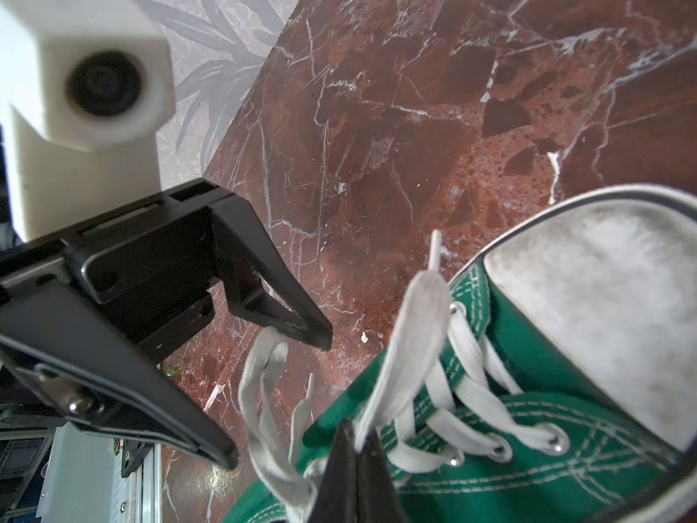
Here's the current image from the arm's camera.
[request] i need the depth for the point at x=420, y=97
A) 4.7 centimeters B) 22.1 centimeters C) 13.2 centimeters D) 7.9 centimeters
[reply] B
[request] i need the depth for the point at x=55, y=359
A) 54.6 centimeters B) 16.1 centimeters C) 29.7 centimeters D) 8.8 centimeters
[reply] D
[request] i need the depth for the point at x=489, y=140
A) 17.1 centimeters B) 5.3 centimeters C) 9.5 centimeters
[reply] A
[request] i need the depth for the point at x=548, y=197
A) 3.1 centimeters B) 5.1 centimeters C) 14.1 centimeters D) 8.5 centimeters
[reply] C
